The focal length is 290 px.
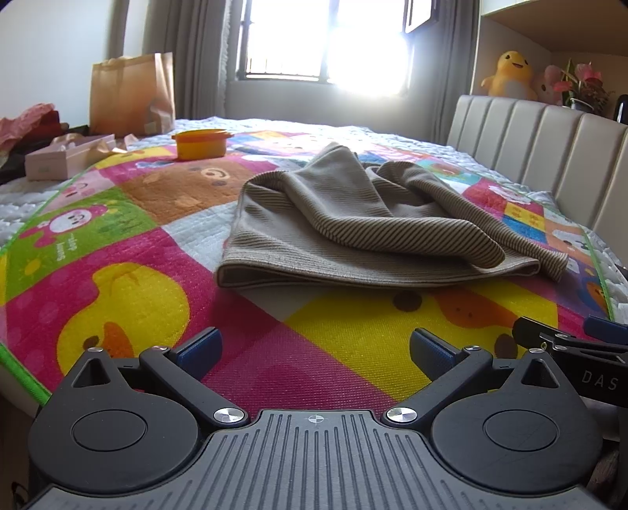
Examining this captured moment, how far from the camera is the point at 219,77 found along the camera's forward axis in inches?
74.47

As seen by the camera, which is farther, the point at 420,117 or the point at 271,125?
the point at 420,117

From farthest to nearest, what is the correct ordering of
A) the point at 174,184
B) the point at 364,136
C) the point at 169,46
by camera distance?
the point at 169,46 > the point at 364,136 > the point at 174,184

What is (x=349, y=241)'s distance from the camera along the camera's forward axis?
27.3cm

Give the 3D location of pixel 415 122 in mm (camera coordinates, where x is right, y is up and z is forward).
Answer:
(826, 1110, 2126)

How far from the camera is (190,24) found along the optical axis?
5.353 ft

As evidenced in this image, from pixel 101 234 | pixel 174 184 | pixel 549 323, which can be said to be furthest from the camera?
pixel 174 184

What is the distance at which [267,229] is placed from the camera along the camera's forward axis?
296 mm

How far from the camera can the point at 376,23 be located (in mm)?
1818

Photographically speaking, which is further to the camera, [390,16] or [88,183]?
[390,16]

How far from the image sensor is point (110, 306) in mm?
184

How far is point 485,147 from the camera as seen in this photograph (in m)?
1.055

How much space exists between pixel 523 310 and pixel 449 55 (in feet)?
7.848

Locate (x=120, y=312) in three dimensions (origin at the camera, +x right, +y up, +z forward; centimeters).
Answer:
(-14.5, -4.1, 18.2)

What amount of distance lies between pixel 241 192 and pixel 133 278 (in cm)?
18.6

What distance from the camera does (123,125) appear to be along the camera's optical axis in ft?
2.867

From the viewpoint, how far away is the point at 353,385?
153 millimetres

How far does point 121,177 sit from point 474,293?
0.540 meters

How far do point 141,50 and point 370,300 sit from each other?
7.211ft

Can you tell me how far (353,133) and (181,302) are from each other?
1.175m

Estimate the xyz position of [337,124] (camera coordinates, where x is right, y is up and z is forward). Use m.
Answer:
(0.185, 1.077, 2.189)

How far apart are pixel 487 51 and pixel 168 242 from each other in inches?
70.90

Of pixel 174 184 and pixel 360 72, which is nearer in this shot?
pixel 174 184
